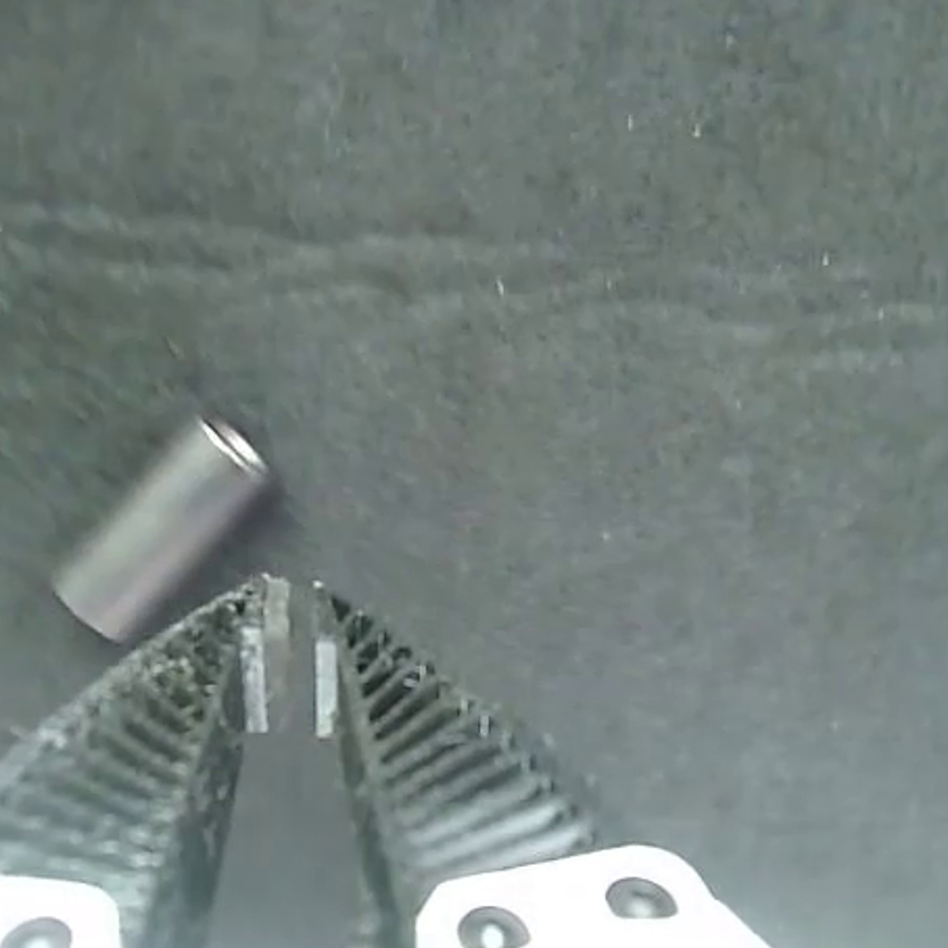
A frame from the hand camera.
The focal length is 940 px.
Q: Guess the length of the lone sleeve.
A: I make the lone sleeve about 0.040 metres.
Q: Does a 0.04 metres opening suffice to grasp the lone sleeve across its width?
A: yep
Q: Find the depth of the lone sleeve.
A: About 0.147 metres.
